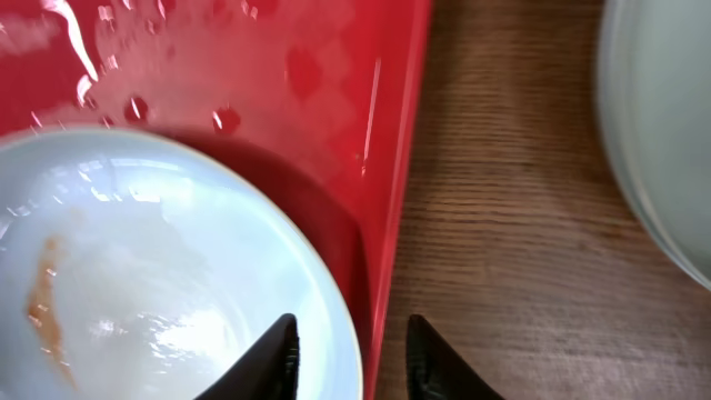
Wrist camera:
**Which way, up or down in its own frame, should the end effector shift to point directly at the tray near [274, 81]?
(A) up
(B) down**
A

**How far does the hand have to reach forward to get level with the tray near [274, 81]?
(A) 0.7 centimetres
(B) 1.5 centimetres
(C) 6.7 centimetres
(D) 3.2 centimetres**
C

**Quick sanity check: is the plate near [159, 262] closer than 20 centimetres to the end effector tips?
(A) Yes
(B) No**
A

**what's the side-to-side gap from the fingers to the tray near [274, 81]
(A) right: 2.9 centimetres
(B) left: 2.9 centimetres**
B

